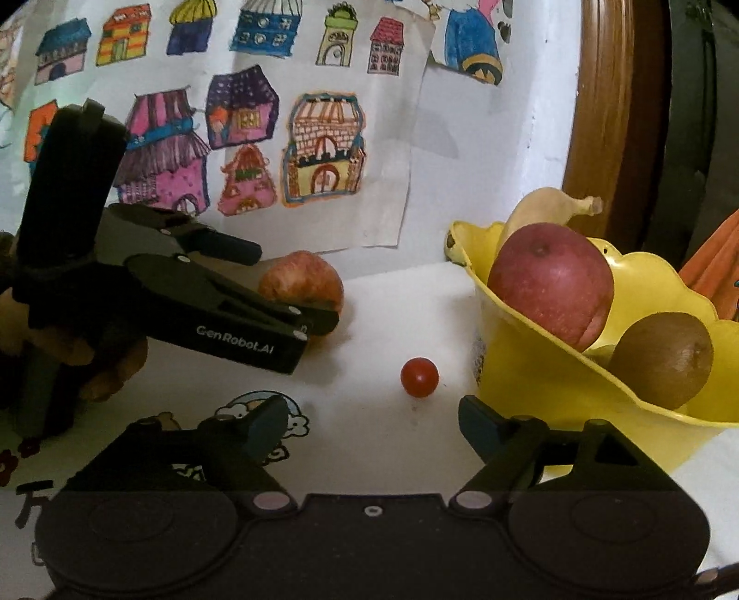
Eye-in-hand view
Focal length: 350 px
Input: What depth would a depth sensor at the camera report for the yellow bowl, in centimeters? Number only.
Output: 12.9
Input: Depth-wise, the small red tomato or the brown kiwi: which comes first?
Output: brown kiwi
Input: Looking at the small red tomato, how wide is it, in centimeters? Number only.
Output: 2.4
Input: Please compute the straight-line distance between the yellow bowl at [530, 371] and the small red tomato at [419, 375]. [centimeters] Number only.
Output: 9.1
